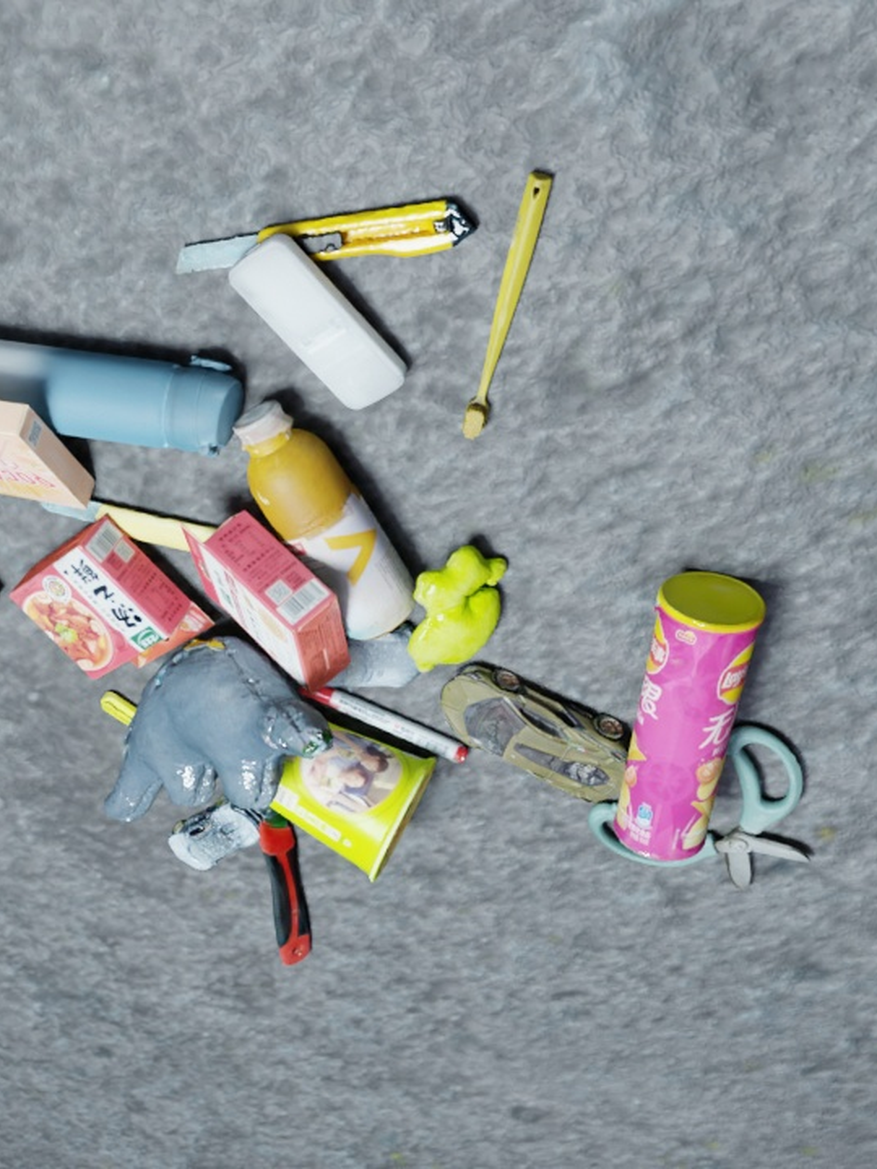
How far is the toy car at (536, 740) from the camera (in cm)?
115.6
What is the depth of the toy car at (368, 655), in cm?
117.1
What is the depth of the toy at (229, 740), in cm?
118.5
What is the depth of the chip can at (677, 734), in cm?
107.0
